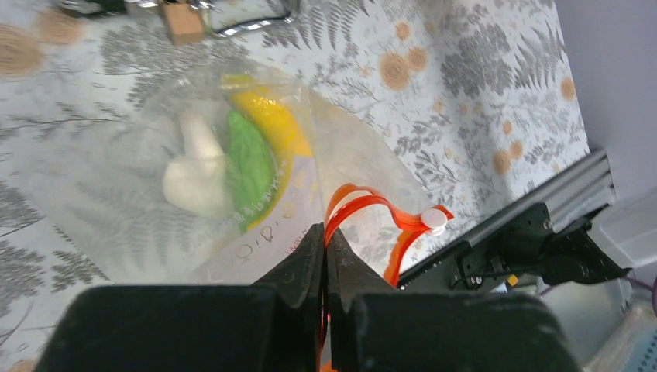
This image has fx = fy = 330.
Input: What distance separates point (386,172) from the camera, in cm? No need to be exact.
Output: Approx. 40 cm
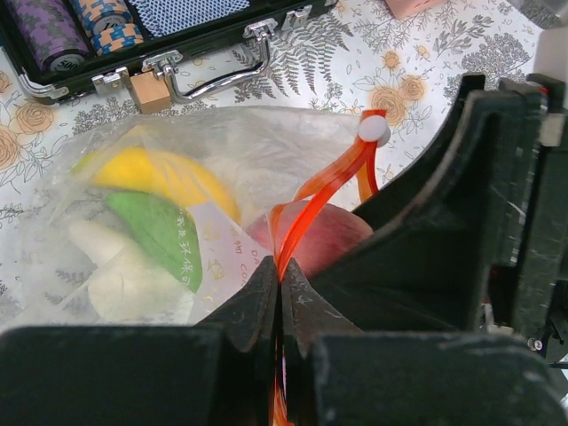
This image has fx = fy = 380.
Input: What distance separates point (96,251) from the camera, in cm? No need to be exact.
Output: Approx. 30 cm
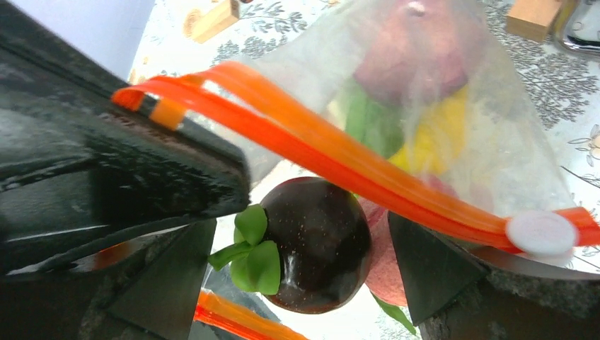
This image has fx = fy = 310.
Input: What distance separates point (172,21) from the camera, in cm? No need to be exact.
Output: Approx. 46 cm
